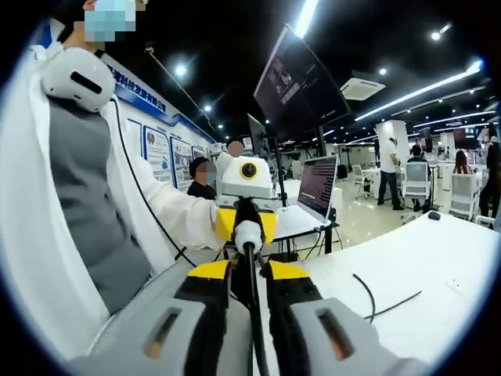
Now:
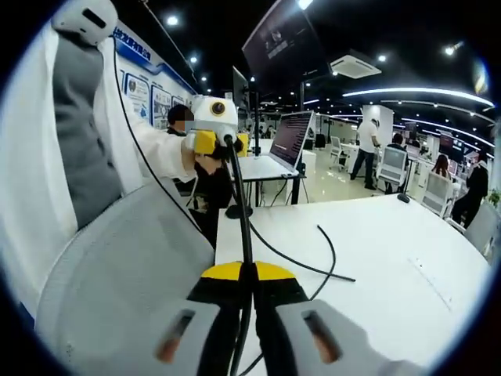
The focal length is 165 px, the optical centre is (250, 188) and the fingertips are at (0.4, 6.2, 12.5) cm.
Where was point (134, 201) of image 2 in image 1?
[164, 283]
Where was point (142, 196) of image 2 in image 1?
[172, 276]
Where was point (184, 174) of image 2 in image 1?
[214, 242]
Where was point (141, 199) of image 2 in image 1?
[171, 279]
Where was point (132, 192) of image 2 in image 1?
[161, 273]
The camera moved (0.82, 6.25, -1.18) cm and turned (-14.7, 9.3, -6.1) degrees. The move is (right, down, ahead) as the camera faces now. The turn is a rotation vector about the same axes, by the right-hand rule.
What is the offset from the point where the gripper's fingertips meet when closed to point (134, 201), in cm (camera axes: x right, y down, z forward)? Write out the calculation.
Same point in image 1: (164, 283)
Lens distortion: too large to triangulate
Estimated depth ≈ 23.2 cm
Right of the camera ≈ -20.1 cm
Down from the camera ≈ 2.3 cm
Offset = (right, down, depth) - fingertips = (-20.1, 2.3, 23.2) - (0.4, 6.2, 12.5) = (-20.5, -3.9, 10.7) cm
Between the fingers? no
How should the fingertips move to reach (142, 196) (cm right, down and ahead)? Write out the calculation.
Same point in image 1: (172, 276)
Lens distortion: too large to triangulate
Estimated depth ≈ 25.5 cm
Right of the camera ≈ -20.0 cm
Down from the camera ≈ 1.4 cm
Offset = (right, down, depth) - fingertips = (-20.0, 1.4, 25.5) - (0.4, 6.2, 12.5) = (-20.4, -4.8, 13.0) cm
Between the fingers? no
